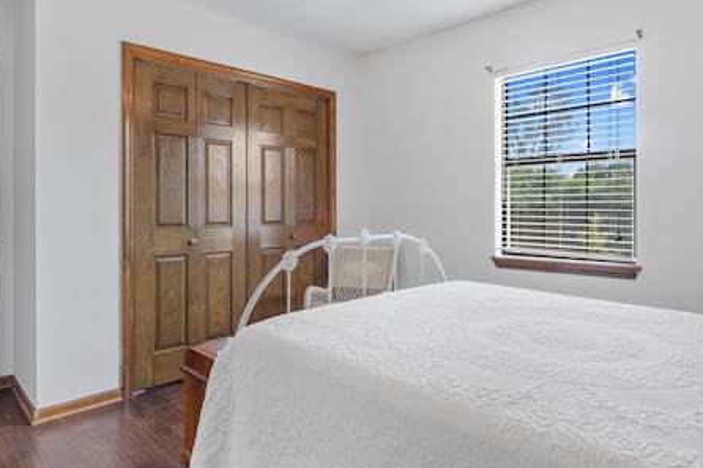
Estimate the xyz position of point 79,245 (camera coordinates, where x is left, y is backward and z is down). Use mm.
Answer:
(1533, -2774, 55)

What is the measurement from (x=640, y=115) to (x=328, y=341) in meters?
2.21

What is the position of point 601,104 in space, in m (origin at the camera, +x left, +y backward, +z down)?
(-1.51, -2.69, -0.78)

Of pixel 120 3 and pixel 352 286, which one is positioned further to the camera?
pixel 352 286

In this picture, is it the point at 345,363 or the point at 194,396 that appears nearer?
the point at 345,363

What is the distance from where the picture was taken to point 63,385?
275cm

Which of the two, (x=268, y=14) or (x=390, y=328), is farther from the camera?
(x=268, y=14)

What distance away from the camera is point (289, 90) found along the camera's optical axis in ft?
12.2

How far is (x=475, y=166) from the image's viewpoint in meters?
3.29

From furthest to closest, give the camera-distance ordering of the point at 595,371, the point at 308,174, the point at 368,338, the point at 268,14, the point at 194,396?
the point at 308,174 > the point at 268,14 > the point at 194,396 > the point at 368,338 > the point at 595,371

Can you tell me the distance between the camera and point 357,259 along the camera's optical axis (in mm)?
3678

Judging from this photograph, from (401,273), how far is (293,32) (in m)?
2.10

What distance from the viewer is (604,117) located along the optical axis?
2.68m

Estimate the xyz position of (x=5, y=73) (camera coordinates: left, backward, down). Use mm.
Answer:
(2182, -3063, -1027)

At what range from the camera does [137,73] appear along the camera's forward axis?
9.66ft

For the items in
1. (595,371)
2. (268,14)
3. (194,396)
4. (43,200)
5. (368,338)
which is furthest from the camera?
(268,14)

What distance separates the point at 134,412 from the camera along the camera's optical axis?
279 centimetres

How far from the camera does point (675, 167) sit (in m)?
2.39

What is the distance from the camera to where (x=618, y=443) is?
83cm

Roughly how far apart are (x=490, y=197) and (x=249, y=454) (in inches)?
92.8

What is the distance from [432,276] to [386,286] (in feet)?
1.21

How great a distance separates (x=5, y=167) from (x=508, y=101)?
3306 mm

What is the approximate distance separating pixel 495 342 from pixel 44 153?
8.29ft
